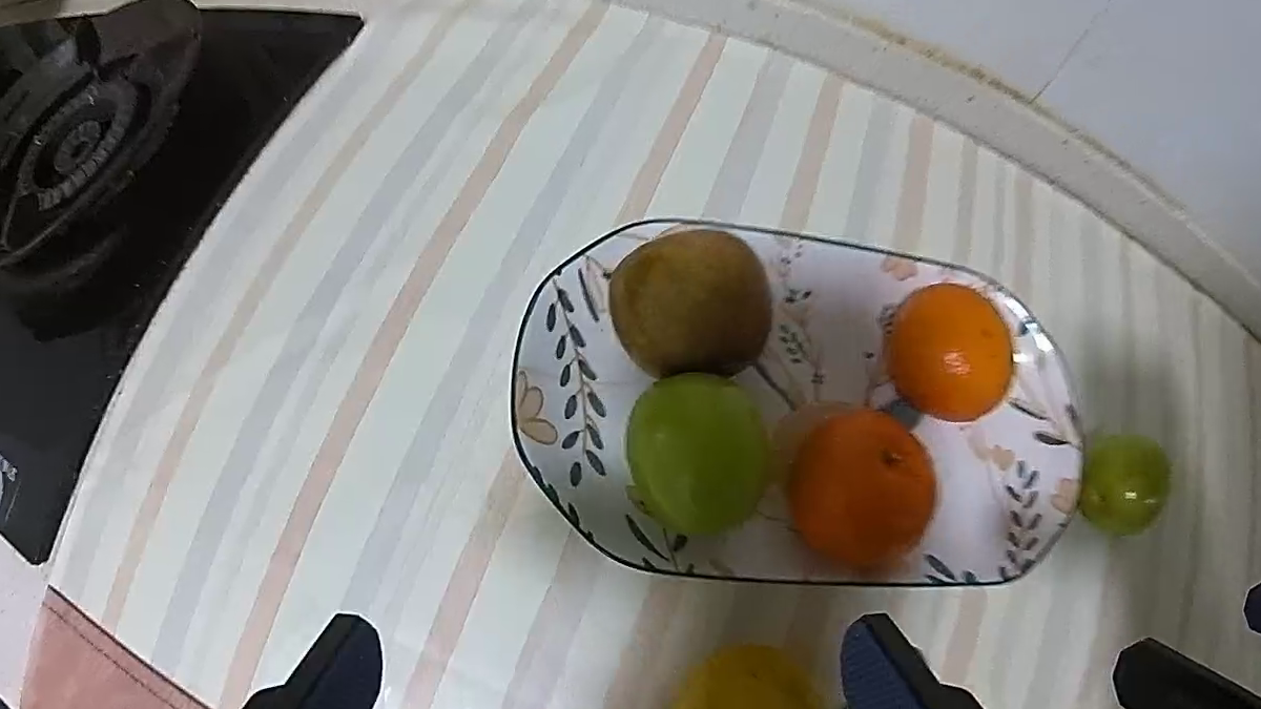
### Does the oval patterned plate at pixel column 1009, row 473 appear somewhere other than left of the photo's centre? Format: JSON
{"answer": "yes"}

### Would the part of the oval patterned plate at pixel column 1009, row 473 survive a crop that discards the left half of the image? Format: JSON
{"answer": "yes"}

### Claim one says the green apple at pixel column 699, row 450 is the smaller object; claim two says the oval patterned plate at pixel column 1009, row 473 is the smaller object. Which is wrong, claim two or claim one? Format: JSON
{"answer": "claim two"}

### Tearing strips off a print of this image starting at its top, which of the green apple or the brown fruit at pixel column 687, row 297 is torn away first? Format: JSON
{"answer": "the brown fruit"}

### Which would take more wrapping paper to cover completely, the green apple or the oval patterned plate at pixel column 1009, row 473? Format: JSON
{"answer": "the oval patterned plate"}

